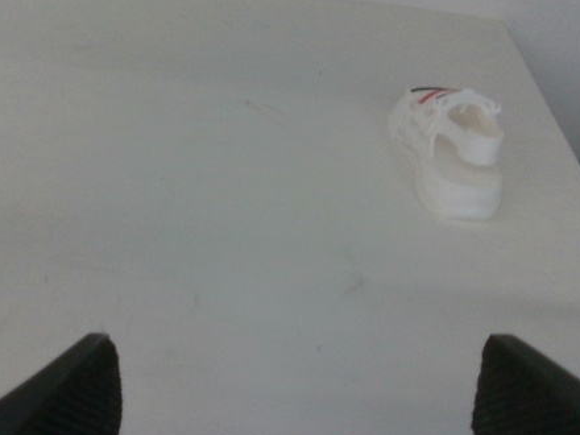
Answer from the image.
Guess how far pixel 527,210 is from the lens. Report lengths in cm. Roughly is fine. approx. 39 centimetres
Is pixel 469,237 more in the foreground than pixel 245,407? no
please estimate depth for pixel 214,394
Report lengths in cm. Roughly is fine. approx. 25 centimetres
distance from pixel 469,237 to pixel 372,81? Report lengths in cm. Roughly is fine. approx. 19 centimetres
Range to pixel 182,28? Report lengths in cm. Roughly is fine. approx. 52 centimetres
